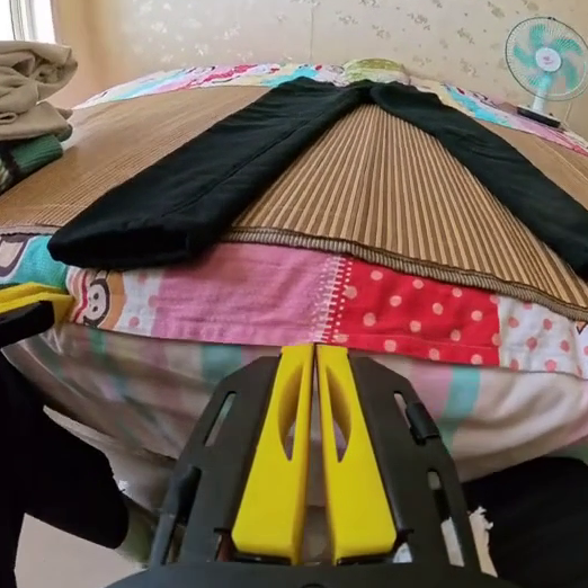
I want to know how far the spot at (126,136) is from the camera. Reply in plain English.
Depth: 0.480 m.
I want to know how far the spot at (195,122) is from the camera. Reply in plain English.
Depth: 0.515 m.
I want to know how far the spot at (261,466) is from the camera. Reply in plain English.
Depth: 0.067 m.
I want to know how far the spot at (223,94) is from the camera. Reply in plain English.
Depth: 0.743 m.
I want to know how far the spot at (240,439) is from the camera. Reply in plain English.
Depth: 0.075 m.
